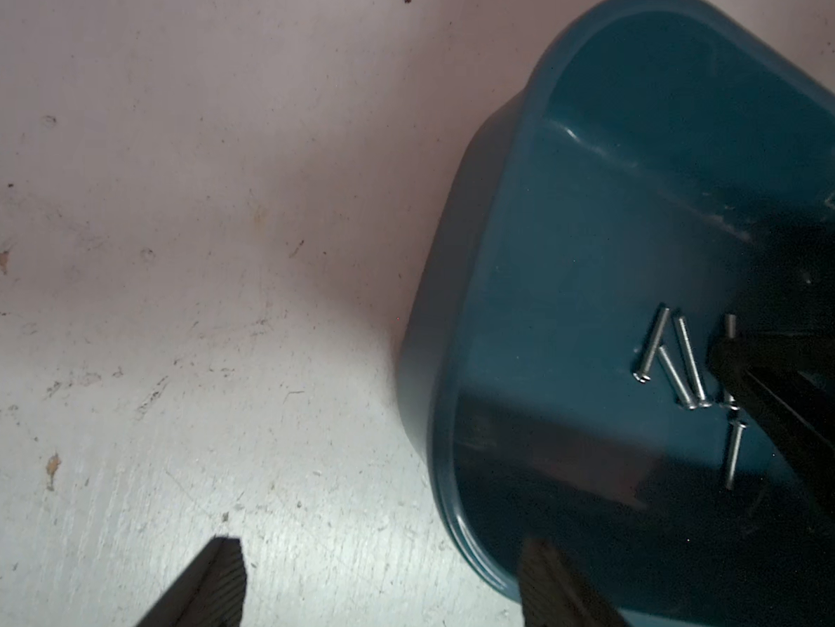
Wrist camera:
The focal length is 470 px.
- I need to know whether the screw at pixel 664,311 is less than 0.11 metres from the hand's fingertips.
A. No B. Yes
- A
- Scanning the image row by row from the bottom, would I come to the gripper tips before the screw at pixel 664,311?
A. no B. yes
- B
